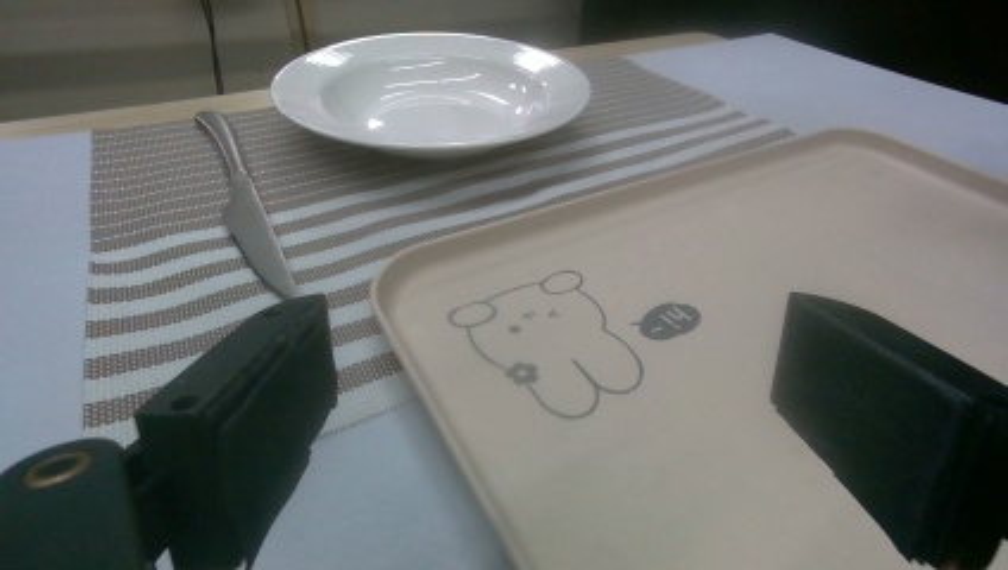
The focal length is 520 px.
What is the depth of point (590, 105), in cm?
40.7
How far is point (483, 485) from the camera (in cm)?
16.3
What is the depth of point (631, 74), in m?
0.471
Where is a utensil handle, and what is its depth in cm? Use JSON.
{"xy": [212, 119], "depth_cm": 35.2}
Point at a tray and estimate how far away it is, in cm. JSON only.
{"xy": [583, 319], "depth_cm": 22.4}
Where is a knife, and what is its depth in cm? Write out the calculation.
Pixel: (246, 219)
Endpoints: (224, 214), (259, 200)
Apparent span = sqrt((259 - 224)^2 + (214 - 200)^2) = 38 px
True span: about 1.9 cm
Depth = focal length * true span / apparent span = 520 * 1.9 / 38 = 26.0 cm
